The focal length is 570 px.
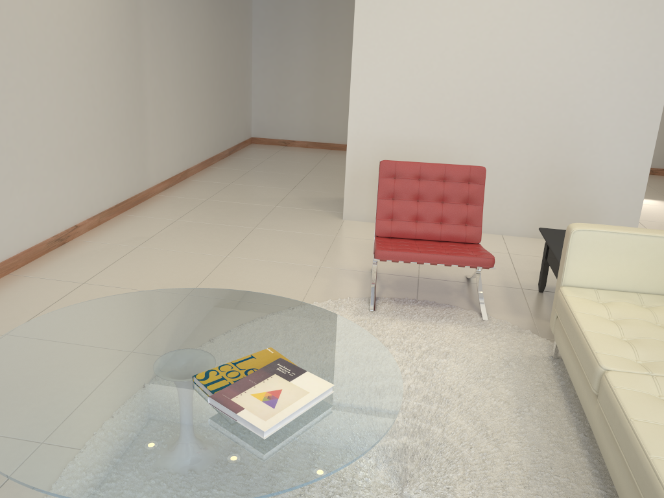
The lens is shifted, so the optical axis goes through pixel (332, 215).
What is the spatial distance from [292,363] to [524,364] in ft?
4.78

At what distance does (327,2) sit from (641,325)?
6.66 m

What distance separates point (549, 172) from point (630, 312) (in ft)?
7.87

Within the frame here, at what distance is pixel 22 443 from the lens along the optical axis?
1639 millimetres

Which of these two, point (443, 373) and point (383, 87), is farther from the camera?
point (383, 87)

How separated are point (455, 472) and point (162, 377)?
115 centimetres

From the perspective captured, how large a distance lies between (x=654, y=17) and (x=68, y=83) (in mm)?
4403

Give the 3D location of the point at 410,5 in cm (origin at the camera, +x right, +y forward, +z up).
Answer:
(63, 462, 169)

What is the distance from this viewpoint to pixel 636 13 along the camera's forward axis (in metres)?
4.37

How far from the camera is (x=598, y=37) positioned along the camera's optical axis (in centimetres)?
446

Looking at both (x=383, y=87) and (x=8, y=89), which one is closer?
(x=8, y=89)

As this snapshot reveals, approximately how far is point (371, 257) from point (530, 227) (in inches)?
61.3

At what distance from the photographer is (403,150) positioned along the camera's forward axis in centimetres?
495

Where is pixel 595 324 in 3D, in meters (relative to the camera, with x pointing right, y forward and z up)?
(1.13, 2.46, -0.47)

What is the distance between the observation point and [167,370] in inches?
80.0

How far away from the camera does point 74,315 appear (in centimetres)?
239

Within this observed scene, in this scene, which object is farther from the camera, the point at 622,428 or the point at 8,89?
the point at 8,89

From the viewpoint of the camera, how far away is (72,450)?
1.62 meters

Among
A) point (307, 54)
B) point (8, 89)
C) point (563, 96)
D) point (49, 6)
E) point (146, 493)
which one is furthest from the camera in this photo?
point (307, 54)

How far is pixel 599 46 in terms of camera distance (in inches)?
176

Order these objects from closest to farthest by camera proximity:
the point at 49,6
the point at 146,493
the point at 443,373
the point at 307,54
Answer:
the point at 146,493, the point at 443,373, the point at 49,6, the point at 307,54

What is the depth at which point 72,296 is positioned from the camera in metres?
3.46

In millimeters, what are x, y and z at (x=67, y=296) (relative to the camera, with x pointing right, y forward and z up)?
(-1591, 3456, -491)
